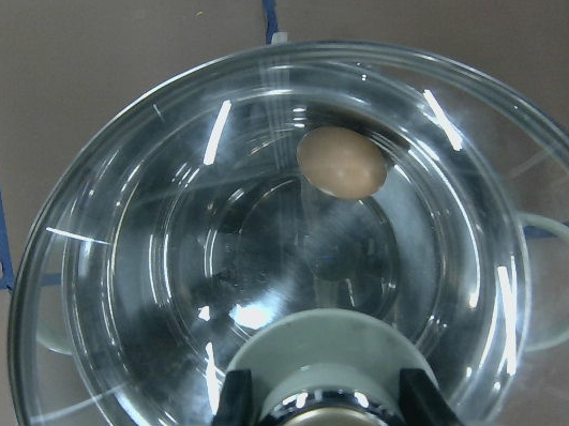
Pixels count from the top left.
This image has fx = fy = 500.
<question>is the surface at x=237, y=232 behind the surface at x=353, y=165 depth-wise
Answer yes or no.</question>
<answer>Yes</answer>
<question>I'm trying to tell which is farther from the camera, the surface at x=318, y=328 or the surface at x=417, y=291.</question>
<answer>The surface at x=417, y=291</answer>
<question>Compare the depth of the surface at x=395, y=345 and the surface at x=245, y=200; which is closer to the camera?</question>
<answer>The surface at x=395, y=345</answer>
<question>I'd like the distance from the camera to the surface at x=11, y=334.</question>
<answer>0.214 meters</answer>
<question>What is the direct line distance between the surface at x=395, y=345 and the surface at x=353, y=165?</question>
<answer>0.146 meters</answer>
